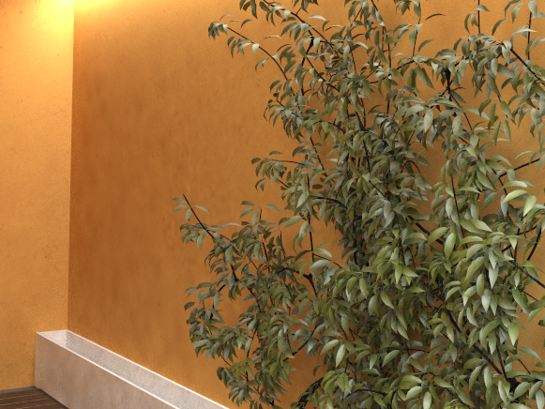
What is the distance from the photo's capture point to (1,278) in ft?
19.6

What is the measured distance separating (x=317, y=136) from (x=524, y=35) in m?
1.28

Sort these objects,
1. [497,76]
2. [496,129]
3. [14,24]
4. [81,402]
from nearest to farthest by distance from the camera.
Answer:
[496,129]
[497,76]
[81,402]
[14,24]

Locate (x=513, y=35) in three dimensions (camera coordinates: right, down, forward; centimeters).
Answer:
(80, -56, 279)

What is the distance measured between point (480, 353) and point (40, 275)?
423 centimetres

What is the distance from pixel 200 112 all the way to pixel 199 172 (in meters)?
0.34

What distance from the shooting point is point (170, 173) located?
495 centimetres

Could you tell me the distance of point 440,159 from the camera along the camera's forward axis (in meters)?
3.22

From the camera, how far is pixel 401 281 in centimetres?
287

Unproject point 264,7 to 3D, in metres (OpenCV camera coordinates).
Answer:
(-0.04, -0.87, 3.65)

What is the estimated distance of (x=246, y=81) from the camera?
429 cm

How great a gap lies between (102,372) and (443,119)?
3.14m

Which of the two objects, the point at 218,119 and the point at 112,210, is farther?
the point at 112,210

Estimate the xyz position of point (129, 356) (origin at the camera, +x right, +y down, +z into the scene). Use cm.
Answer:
(-93, 99, 541)

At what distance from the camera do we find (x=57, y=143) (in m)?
6.15

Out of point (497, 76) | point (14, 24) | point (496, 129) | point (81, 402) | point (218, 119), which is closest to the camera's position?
point (496, 129)

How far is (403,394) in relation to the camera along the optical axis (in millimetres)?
2903

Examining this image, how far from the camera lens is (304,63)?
12.8ft

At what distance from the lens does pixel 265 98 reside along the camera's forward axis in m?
4.15

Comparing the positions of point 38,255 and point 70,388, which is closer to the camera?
point 70,388

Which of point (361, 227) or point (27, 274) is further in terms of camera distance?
point (27, 274)

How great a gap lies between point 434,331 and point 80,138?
159 inches

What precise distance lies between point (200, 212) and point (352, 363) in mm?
1557
